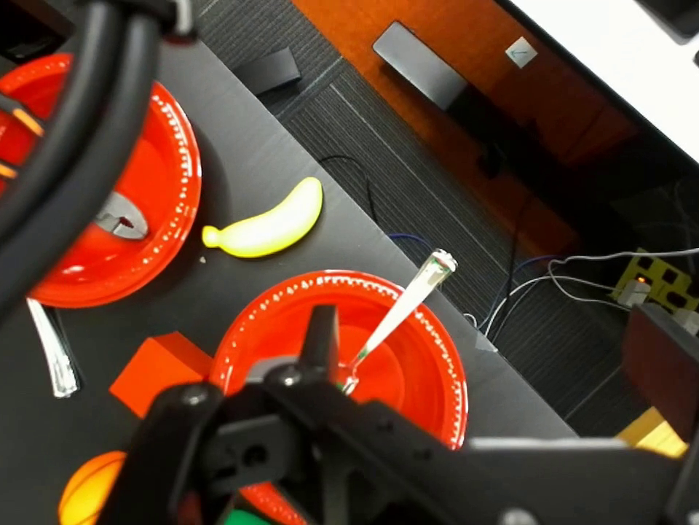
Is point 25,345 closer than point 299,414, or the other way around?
point 299,414

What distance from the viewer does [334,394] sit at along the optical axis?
0.107 metres

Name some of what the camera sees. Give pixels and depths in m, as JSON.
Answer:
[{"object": "banana", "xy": [271, 225], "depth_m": 0.399}]

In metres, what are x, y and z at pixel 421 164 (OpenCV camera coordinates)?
(0.164, -0.221, 1.195)

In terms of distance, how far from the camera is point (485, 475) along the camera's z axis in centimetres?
7.7

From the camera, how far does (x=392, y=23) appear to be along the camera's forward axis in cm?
114.7

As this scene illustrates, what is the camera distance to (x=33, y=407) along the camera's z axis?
43.6cm

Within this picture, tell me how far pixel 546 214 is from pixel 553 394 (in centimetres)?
39.8

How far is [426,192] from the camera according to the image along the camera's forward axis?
1.191 metres

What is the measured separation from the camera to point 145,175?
0.431m

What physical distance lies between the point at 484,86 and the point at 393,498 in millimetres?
1239

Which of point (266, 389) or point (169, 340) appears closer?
point (266, 389)

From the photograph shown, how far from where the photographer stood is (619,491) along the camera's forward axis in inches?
3.28

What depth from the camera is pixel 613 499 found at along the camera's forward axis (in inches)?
3.21

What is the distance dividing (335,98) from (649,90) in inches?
32.22

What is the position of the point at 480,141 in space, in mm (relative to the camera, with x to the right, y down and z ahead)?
(278, -258, 1121)

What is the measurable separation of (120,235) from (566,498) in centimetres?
40.0

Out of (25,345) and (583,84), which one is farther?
(583,84)
